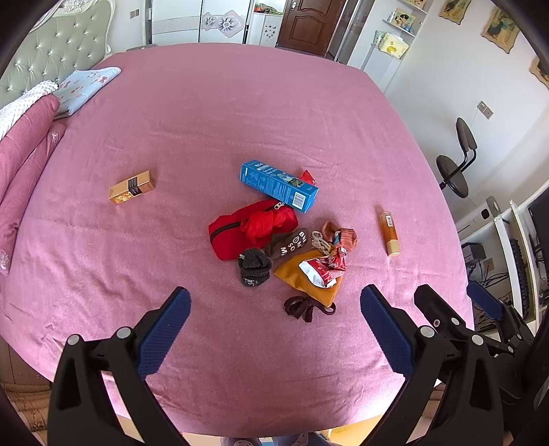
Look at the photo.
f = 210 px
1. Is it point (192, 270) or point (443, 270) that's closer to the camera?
Point (192, 270) sits closer.
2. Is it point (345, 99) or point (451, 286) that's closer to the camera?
Point (451, 286) sits closer.
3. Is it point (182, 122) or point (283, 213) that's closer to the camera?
Point (283, 213) sits closer.
